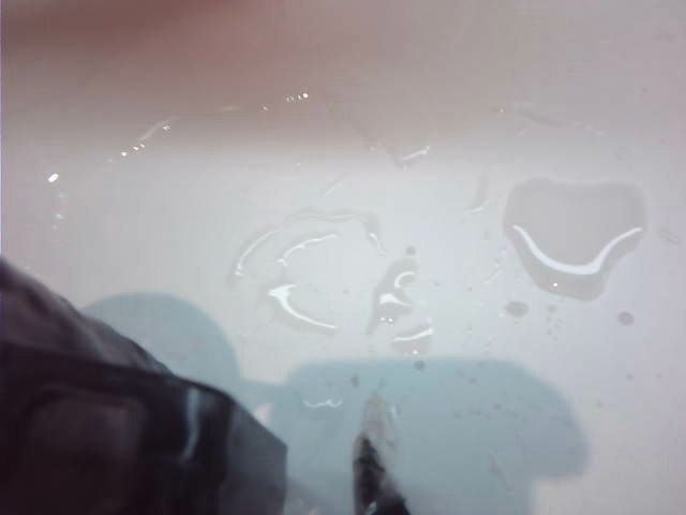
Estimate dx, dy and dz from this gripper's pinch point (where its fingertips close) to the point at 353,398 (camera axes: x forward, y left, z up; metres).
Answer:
(0.044, -0.010, -0.004)

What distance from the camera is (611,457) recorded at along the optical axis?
0.404ft

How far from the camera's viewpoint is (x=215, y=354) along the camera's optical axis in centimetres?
15.2

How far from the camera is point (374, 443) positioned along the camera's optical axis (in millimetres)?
133

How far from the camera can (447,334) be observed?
14.4 centimetres

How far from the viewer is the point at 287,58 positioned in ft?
0.689

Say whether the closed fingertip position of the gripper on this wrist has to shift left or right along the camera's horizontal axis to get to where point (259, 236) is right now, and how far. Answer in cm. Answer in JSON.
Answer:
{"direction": "left", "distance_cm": 2.2}

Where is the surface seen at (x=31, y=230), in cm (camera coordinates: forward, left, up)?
(18.6, 12.1, 1.0)

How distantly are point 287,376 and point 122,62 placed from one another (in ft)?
0.559

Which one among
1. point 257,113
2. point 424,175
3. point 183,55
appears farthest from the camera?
point 183,55

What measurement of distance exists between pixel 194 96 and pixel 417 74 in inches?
3.69

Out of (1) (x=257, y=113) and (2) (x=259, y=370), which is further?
(1) (x=257, y=113)

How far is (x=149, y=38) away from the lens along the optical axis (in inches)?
9.07

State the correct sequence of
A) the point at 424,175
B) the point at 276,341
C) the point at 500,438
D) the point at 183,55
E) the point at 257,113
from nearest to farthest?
the point at 500,438 < the point at 276,341 < the point at 424,175 < the point at 257,113 < the point at 183,55

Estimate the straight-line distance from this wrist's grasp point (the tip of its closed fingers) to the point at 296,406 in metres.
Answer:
0.046

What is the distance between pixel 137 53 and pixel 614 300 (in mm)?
221

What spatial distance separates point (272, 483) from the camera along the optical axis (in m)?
0.130

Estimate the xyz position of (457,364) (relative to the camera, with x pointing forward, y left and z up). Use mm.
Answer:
(139, -31, -31)

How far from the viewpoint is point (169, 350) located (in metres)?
0.155

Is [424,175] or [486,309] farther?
[424,175]

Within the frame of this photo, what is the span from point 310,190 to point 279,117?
0.130ft

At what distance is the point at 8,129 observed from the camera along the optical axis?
8.46 inches

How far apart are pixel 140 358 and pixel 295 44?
0.144 m

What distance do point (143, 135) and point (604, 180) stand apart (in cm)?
17.5

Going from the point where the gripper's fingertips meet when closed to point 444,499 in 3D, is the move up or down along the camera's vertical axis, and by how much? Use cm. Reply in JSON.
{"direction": "down", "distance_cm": 2.5}

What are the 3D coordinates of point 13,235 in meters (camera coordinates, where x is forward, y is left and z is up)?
(0.186, 0.128, 0.008)
